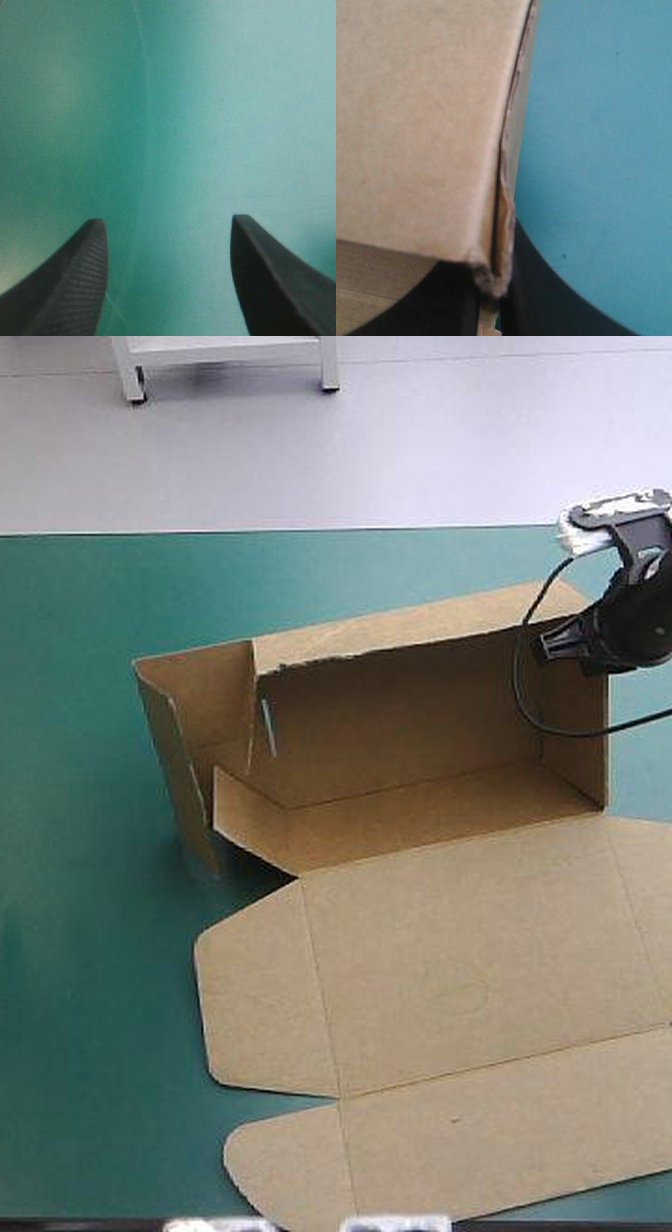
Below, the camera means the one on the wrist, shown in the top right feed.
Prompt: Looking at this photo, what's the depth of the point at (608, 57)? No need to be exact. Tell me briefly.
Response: Close to 293 millimeters.

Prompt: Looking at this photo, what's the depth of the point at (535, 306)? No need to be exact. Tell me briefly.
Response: Close to 71 millimeters.

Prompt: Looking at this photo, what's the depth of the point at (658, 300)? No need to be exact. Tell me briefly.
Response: Close to 284 millimeters.

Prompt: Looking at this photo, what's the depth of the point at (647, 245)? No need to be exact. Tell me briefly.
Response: Close to 286 millimeters.

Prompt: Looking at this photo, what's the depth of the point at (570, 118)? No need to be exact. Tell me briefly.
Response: Close to 292 millimeters.

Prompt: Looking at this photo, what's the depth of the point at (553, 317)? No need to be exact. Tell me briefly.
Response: Close to 67 millimeters.

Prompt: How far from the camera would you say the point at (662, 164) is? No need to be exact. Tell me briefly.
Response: Looks like 288 millimeters.

